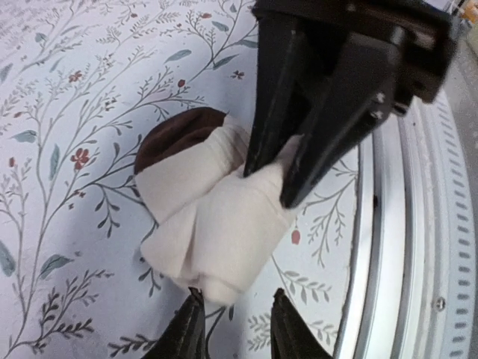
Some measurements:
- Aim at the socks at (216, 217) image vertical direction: Up.
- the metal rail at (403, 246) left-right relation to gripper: Right.
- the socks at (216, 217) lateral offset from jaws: 8 millimeters left.
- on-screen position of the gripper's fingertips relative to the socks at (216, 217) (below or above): Below.
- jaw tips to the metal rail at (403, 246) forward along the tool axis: 46 millimeters.
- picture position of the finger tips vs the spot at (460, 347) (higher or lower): Higher.
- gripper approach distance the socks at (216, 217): 22 millimeters.
